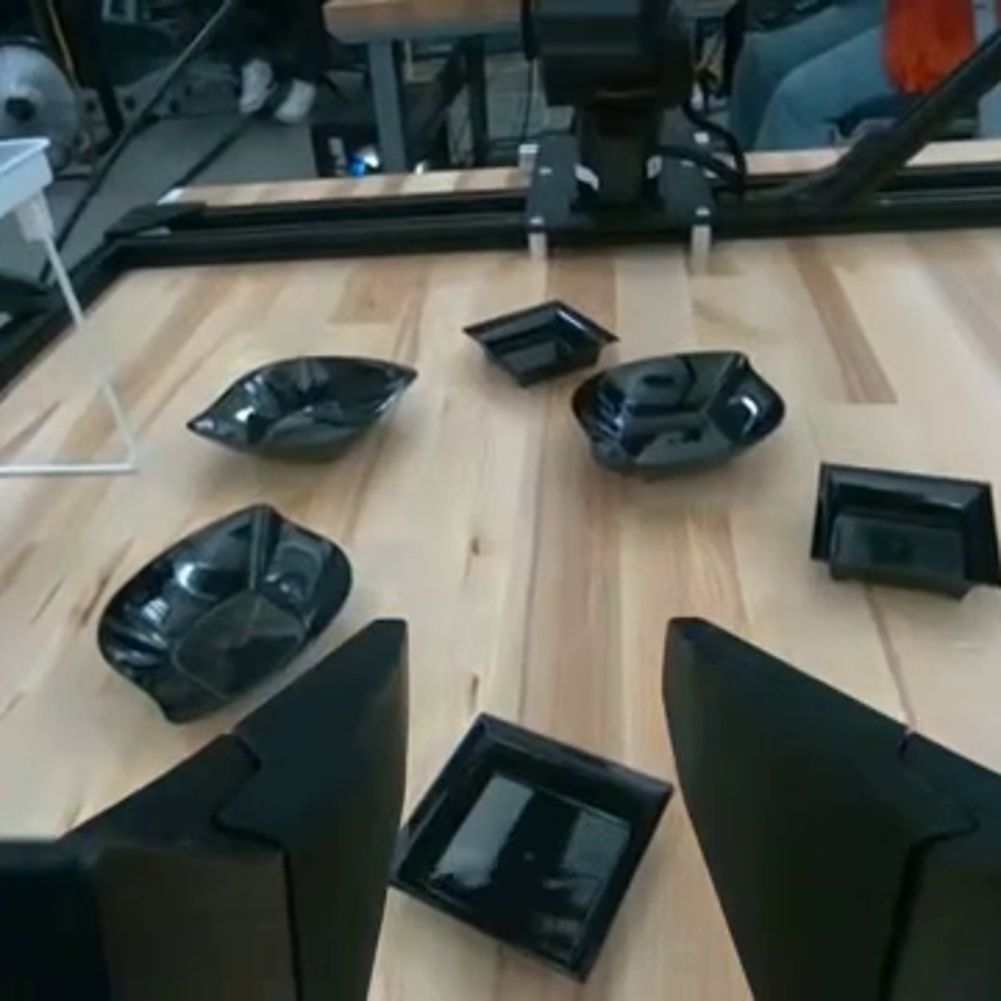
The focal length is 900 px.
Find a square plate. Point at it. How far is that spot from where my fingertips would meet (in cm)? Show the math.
Where the fingertips would meet: pixel (542, 666), depth ≈ 11.0 cm
Square plate: pixel (535, 832), depth ≈ 25.2 cm
Ahead = object depth - fingertip depth = 25.2 - 11.0 = 14.2 cm
Right of the fingertips ≈ 1.1 cm
Down from the fingertips ≈ 7.2 cm
Straight-line distance = √(ahead² + right² + down²) = √(14.2² + 1.1² + 7.2²) = 16.0 cm
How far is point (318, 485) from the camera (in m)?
0.42
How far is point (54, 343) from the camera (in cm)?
57.6
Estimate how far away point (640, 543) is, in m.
0.36
